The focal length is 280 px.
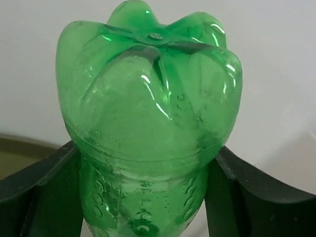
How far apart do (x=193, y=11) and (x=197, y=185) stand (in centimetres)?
28.8

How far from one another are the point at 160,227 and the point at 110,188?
0.100 ft

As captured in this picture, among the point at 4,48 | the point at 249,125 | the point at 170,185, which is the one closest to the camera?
the point at 170,185

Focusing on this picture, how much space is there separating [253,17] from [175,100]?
0.363 meters

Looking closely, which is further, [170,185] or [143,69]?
[170,185]

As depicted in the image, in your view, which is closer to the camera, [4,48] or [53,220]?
[53,220]

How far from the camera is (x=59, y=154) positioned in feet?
0.371

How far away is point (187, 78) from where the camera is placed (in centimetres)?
9.3

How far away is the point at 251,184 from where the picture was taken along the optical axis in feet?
0.267

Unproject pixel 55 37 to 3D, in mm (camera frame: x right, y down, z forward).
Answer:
(-112, -89, 306)

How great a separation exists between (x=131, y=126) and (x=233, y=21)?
34.8 cm

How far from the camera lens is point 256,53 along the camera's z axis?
45.0 centimetres

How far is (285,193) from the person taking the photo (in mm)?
72

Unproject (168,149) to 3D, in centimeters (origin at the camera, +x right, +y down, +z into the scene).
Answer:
(0.3, 1.0, 9.7)

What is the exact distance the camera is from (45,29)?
0.296 meters

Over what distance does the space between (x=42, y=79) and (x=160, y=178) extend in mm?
276

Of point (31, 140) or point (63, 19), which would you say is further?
point (31, 140)

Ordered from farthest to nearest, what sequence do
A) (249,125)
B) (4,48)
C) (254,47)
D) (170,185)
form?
(249,125) → (254,47) → (4,48) → (170,185)

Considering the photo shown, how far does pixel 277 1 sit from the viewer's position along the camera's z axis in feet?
1.305

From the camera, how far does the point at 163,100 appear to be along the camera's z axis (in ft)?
0.290

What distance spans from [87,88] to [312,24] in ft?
1.585

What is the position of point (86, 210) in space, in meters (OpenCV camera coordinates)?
(-0.031, 0.040, 0.124)

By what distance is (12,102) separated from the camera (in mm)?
337
